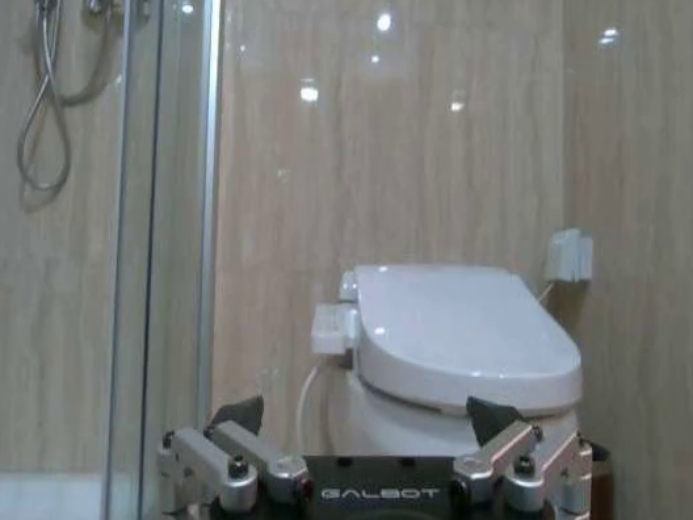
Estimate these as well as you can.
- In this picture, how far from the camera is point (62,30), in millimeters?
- Approximately 1272 mm.
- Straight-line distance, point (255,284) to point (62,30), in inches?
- Somewhere around 32.0 in.
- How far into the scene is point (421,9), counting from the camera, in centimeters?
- Looks like 138.3 cm.
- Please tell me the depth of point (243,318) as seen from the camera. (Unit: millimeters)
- Around 1268 mm.
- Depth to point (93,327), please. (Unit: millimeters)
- Its depth is about 1223 mm.
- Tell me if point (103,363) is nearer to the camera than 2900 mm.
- yep
